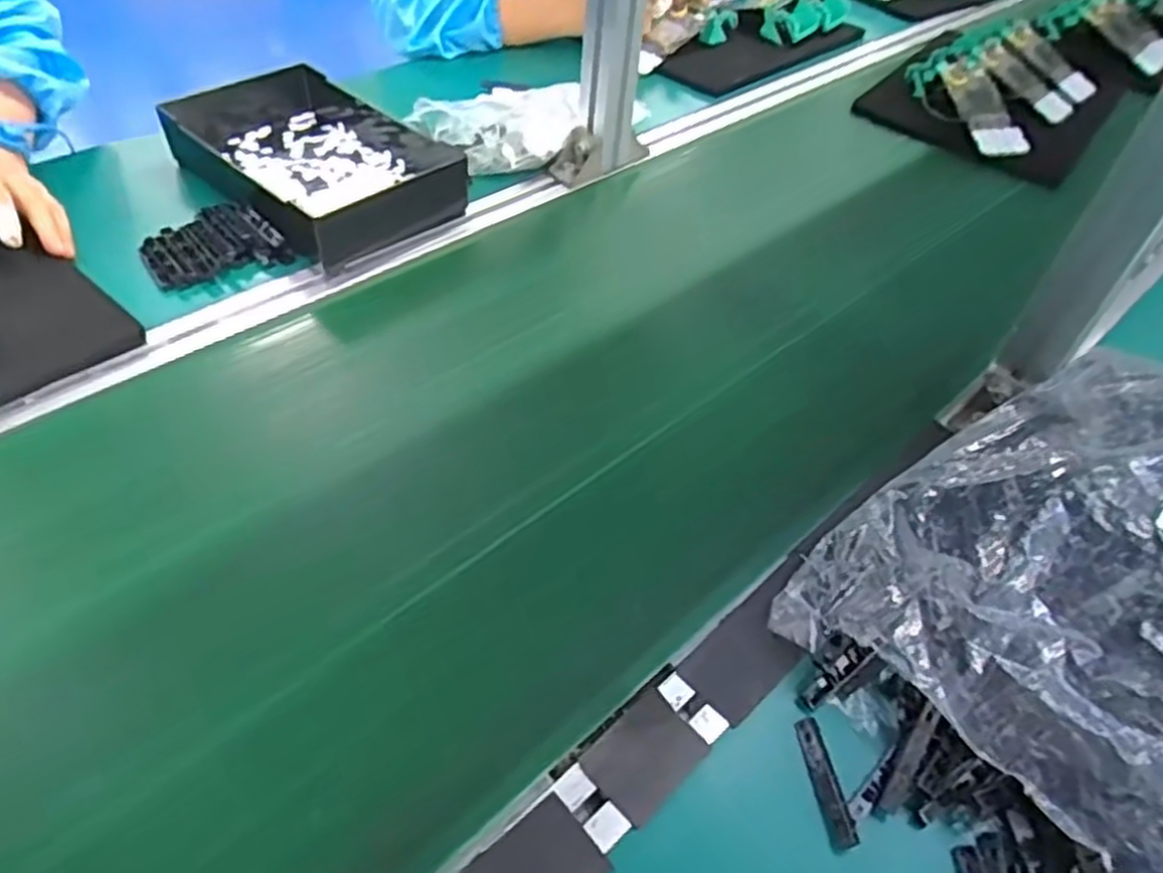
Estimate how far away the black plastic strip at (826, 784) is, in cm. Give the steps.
Endpoints: (805, 717), (848, 850)
Real size ≈ 7.2 cm
Apparent size = √((848 - 805)² + (850 - 717)²) = 140 px
Focal length ≈ 790 px
Depth = focal length × real size / apparent size = 790 × 7.2 / 140 = 40.6 cm
